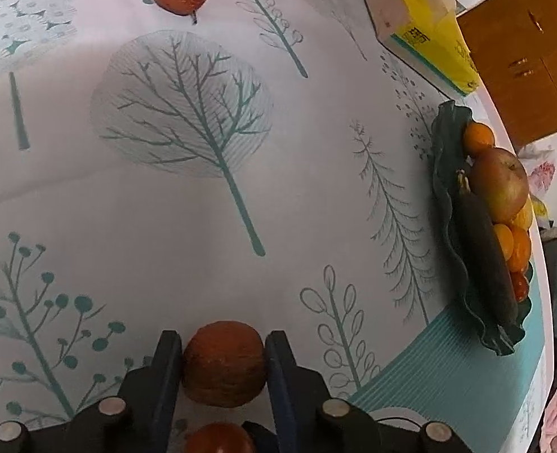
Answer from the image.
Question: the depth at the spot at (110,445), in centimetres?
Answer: approx. 5.6 centimetres

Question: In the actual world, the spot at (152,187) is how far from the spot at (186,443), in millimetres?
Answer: approx. 101 millimetres

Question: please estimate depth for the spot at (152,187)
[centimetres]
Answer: approx. 13.4 centimetres

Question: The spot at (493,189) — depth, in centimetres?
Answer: approx. 27.1 centimetres

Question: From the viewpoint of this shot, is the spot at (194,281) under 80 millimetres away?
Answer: no

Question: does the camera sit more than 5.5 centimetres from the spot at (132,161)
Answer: yes

